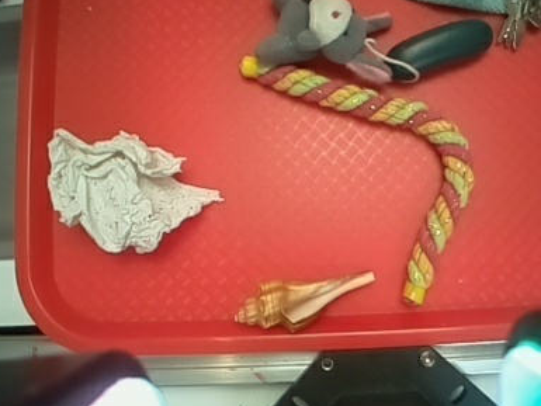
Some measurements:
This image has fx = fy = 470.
> Measure longest side of the plastic pickle. A rough figure will do.
3 inches
> Along the viewing direction, how far away is the red tray? A rough figure will do.
12 inches
> Does a 2 inches opening suffice to grasp the plastic pickle across its width? Return a boolean.
True
> I want to know how far the grey plush mouse is from the camera. A rough figure will do.
11 inches
> Checking: how far is the seashell @ (302,299) from the plastic pickle @ (439,45)? A rough figure will do.
7 inches
